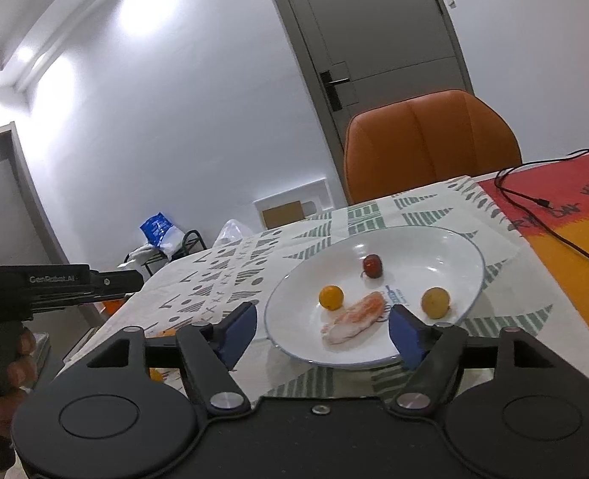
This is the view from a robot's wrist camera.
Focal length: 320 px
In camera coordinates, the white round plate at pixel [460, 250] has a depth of 27.2 cm.
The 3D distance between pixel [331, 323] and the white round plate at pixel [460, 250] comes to 14.0 cm.
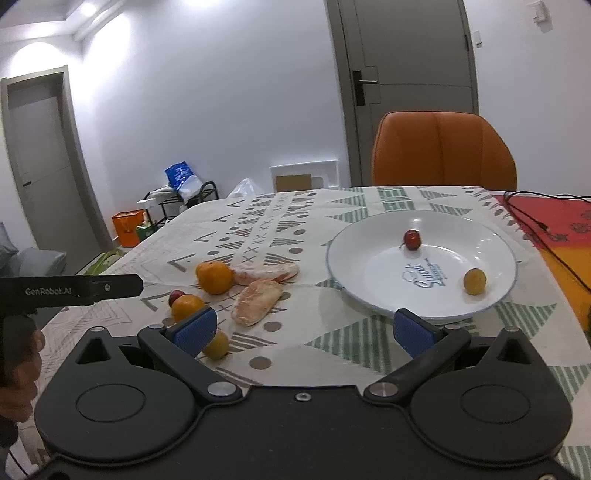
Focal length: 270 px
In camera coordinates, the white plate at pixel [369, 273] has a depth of 30.1 cm.
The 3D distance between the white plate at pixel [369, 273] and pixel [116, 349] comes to 27.0 cm.
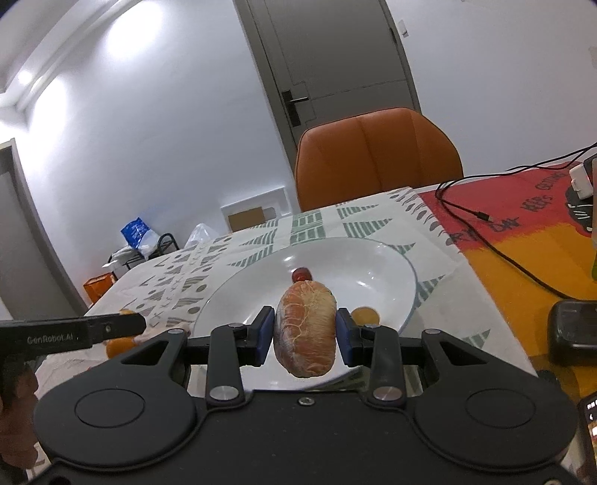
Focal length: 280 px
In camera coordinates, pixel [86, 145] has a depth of 159.5 cm.
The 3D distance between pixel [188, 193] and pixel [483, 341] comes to 192.7 cm.
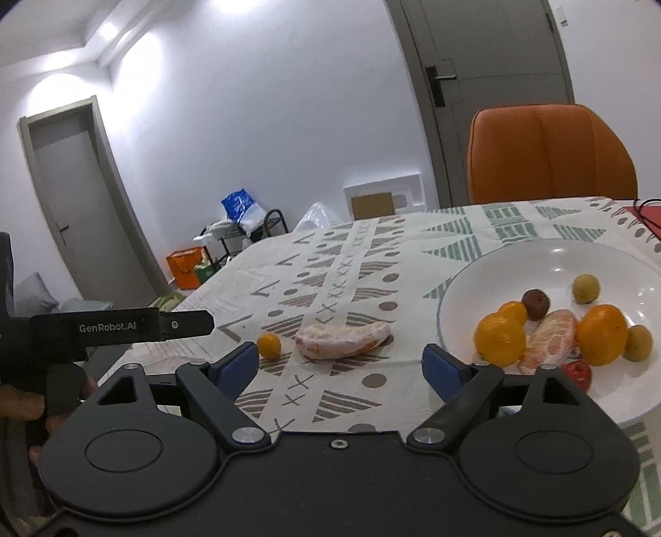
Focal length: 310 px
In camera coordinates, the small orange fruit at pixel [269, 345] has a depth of 27.7 cm.
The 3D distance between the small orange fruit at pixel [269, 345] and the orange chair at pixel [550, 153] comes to 75.8 cm.
